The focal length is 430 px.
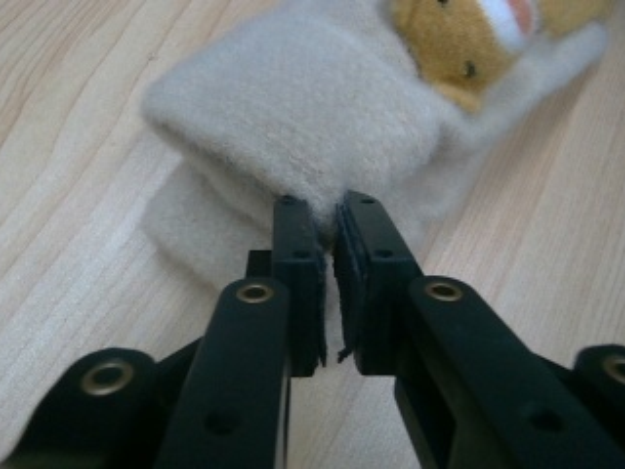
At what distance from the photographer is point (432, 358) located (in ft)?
0.212

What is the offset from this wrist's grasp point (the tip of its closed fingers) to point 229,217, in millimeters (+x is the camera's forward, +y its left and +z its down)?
(13, 30, -13)

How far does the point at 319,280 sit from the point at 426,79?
89mm

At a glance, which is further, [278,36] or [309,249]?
[278,36]

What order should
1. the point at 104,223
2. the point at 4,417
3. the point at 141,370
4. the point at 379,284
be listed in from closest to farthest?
the point at 141,370 < the point at 379,284 < the point at 4,417 < the point at 104,223

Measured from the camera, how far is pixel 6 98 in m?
0.144

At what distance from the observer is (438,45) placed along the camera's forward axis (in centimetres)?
13.8

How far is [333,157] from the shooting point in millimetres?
105

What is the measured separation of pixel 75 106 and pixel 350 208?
0.367 feet

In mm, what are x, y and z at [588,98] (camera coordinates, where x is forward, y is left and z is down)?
(184, -117, -58)

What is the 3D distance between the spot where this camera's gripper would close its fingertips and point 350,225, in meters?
0.021

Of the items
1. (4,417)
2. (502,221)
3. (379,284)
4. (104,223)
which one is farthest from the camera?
(502,221)

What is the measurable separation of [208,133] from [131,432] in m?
0.071

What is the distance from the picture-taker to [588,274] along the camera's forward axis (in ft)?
0.495

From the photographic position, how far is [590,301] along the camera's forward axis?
0.482 ft

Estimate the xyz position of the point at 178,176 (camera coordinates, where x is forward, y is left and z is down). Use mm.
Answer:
(142, 45, -20)

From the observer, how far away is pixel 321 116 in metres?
0.106

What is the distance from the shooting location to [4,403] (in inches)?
4.32

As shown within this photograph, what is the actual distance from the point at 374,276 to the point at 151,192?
9.0 cm

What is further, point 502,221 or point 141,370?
point 502,221

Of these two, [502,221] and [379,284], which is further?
[502,221]

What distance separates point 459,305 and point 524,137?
12.6cm

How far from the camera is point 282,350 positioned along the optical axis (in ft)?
0.201

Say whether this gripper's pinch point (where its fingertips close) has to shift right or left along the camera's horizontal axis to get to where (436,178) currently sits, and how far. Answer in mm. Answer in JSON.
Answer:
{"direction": "right", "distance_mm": 37}

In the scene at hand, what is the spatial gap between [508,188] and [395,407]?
9.0cm

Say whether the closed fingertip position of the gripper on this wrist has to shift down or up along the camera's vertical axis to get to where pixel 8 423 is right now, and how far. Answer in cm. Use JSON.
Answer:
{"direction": "down", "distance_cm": 4.2}

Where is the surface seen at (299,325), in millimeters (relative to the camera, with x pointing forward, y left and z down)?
(80, 2, 17)
